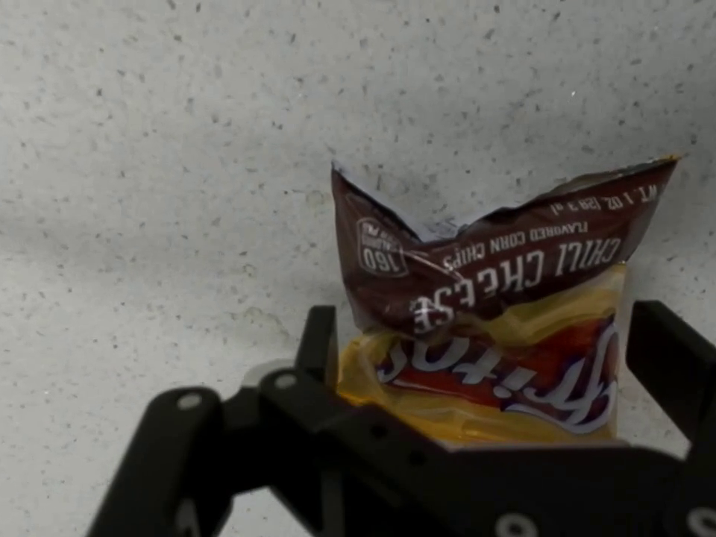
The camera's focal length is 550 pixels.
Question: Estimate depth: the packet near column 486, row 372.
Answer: About 17.7 cm.

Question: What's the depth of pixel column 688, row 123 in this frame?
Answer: I'd estimate 17.6 cm.

